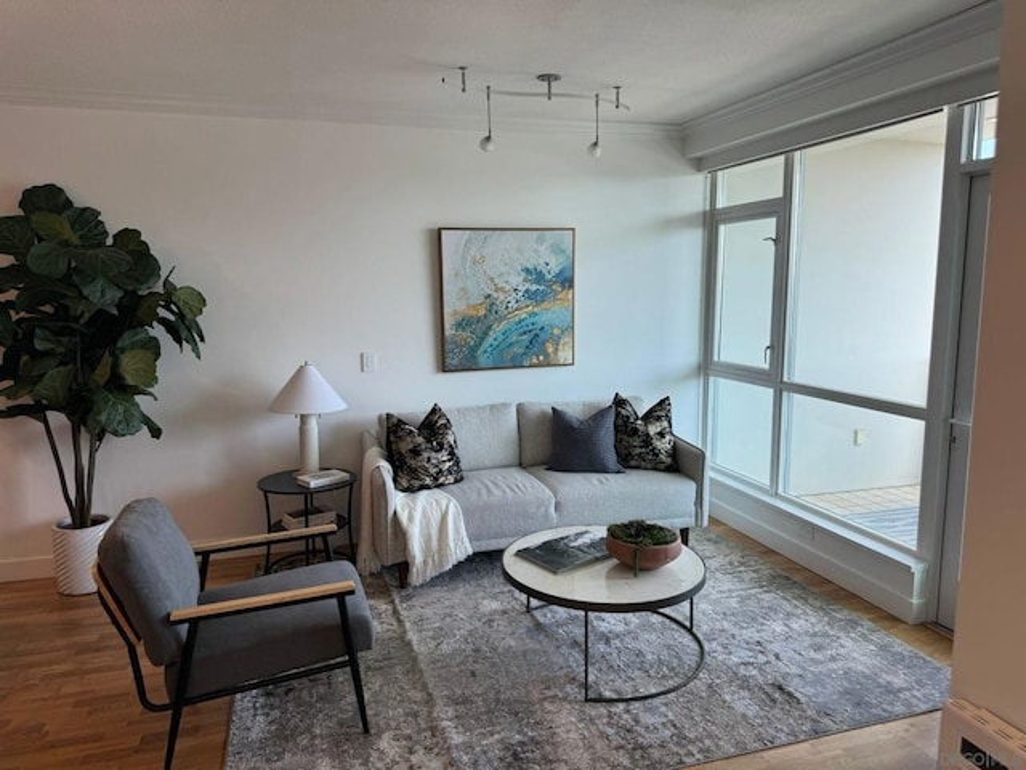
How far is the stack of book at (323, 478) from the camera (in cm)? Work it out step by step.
Edge pixels: (297, 483), (349, 473)
True size ≈ 29.9 cm
Size in pixels = √((349 − 297)² + (483 − 473)²) = 53 px
Focal length ≈ 690 px
Depth = focal length × true size / size in pixels = 690 × 29.9 / 53 = 389.3 cm
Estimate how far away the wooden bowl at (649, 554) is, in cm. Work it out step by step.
Edge pixels: (606, 546), (683, 546)
True size ≈ 30.9 cm
Size in pixels = 683 − 606 = 77 px
Depth = focal length × true size / size in pixels = 690 × 30.9 / 77 = 276.9 cm
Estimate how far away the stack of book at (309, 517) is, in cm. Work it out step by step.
Edge pixels: (281, 521), (336, 513)
True size ≈ 31.4 cm
Size in pixels = √((336 − 281)² + (521 − 513)²) = 56 px
Depth = focal length × true size / size in pixels = 690 × 31.4 / 56 = 386.9 cm
